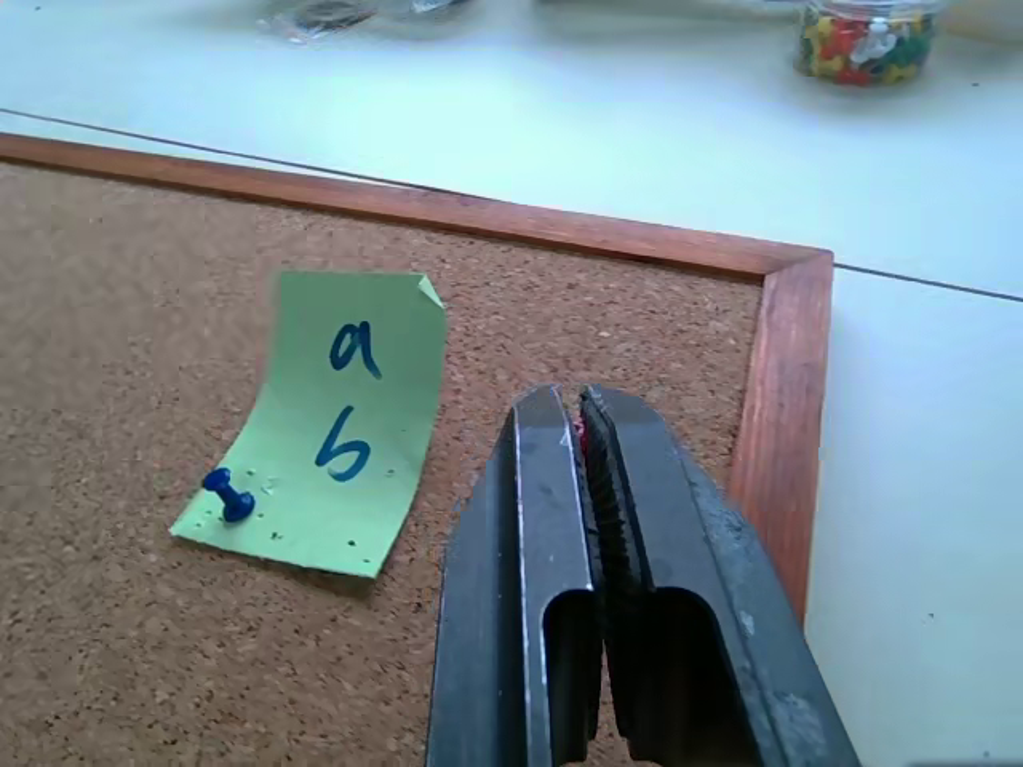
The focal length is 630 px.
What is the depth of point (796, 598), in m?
0.12
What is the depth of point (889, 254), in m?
0.20
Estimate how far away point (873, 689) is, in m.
0.12
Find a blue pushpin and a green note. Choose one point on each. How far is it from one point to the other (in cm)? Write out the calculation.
Blue pushpin: at (224, 494), depth ≈ 13.7 cm
Green note: at (323, 422), depth ≈ 15.5 cm
Gap across the image ≈ 2.2 cm
Depth gap = 15.5 - 13.7 = 1.8 cm
Straight-line distance = sqrt(gap across the image^2 + depth gap^2) = sqrt(2.2^2 + 1.8^2) = 2.8 cm
